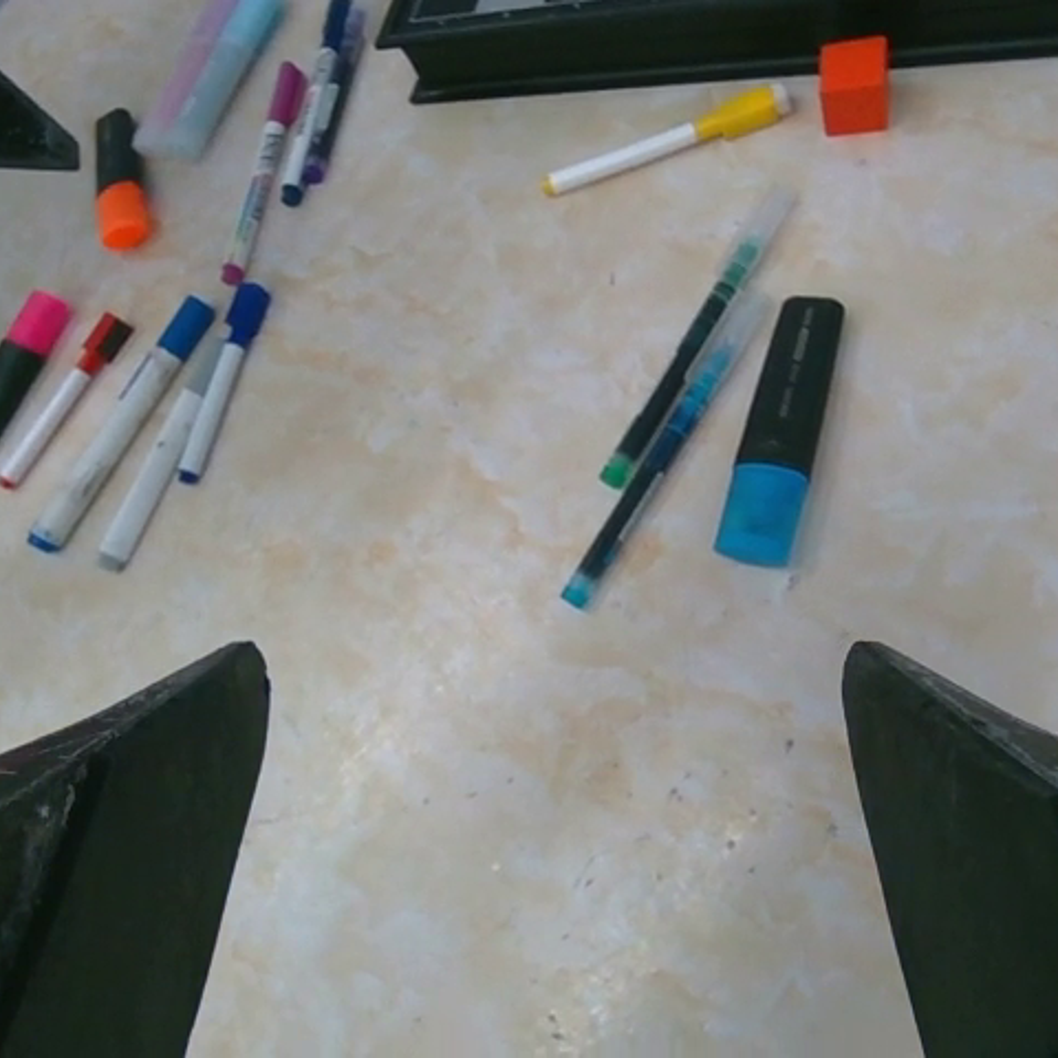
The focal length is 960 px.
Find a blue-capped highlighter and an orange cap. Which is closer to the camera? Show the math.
Blue-capped highlighter: at (776, 450), depth ~ 33.4 cm
Orange cap: at (122, 199), depth ~ 51.9 cm
Comparison: 33.4 < 51.9
Closer: blue-capped highlighter
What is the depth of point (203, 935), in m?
0.12
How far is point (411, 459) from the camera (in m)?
0.41
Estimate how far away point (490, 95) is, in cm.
47.2
